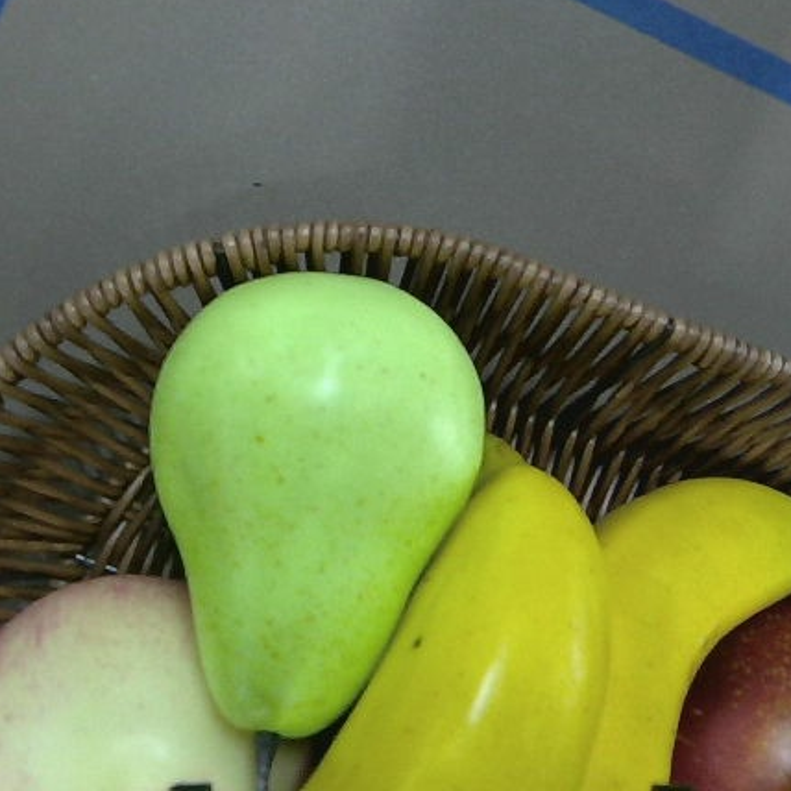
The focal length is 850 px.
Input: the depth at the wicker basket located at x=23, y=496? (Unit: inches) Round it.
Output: Approx. 8 in
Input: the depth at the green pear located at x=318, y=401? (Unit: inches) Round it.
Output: Approx. 6 in
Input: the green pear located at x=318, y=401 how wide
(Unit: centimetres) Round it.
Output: Approx. 6 cm
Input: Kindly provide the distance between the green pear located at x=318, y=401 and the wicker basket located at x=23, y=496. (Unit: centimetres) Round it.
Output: Approx. 10 cm
